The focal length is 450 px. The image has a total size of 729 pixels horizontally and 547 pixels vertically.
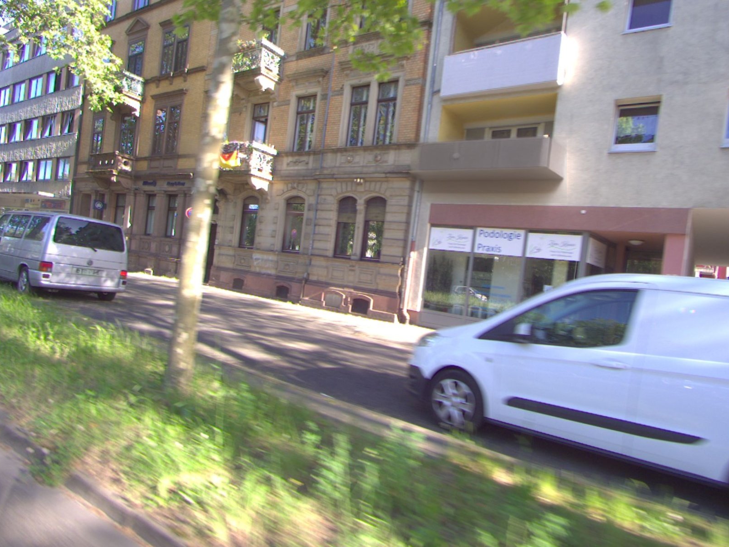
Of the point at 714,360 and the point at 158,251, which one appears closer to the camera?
the point at 714,360

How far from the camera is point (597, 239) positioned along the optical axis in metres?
12.7

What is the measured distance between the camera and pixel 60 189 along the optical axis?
28956 mm

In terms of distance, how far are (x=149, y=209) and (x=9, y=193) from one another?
17.5 metres

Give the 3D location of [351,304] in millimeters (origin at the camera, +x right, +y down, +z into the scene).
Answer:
(-396, 1011, 15052)

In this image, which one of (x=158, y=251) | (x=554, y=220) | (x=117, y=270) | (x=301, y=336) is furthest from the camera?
(x=158, y=251)

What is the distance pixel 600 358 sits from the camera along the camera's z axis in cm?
353

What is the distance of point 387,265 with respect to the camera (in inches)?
564

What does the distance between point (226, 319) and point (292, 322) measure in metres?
1.81

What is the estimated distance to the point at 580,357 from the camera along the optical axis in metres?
3.61

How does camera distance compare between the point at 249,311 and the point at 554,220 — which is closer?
the point at 554,220

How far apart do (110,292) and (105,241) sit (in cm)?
111

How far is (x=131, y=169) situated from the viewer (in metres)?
24.1

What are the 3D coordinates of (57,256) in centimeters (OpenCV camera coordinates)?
(-642, -33, 988)

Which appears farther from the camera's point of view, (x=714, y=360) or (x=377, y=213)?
(x=377, y=213)

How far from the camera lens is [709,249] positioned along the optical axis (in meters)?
15.4

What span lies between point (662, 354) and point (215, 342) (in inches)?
244

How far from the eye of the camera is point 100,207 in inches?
994

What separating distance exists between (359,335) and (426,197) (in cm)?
484

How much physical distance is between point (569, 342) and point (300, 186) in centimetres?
1447

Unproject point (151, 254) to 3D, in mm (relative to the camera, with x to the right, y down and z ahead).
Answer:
(-10345, -872, 22693)

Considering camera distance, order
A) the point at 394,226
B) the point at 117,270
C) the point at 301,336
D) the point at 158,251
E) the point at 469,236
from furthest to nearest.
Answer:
the point at 158,251, the point at 394,226, the point at 469,236, the point at 117,270, the point at 301,336

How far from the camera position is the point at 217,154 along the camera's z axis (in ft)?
13.3
